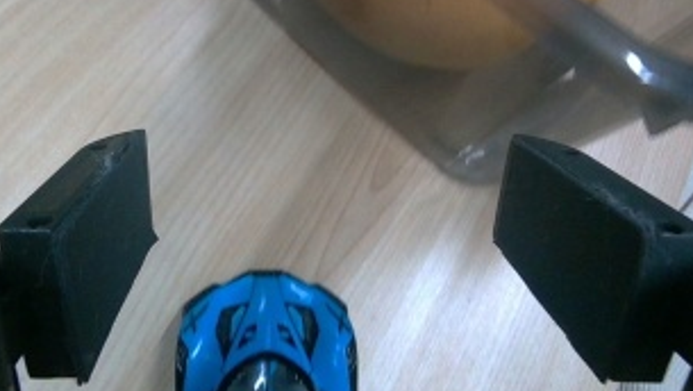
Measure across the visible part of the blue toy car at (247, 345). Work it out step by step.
True size ≈ 6.5 cm
Endpoints: (178, 345), (355, 345)
Apparent size = 355 − 178 = 177 px
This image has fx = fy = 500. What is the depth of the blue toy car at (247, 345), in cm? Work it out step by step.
Distance = focal length × true size ÷ apparent size = 500 × 6.5 ÷ 177 = 18.4 cm
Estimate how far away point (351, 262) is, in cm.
21.5
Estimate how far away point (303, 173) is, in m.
0.23
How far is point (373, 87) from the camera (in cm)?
24.9
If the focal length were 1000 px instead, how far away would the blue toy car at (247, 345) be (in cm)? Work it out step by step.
Distance = focal length × true size ÷ apparent size = 1000 × 6.5 ÷ 177 = 36.7 cm
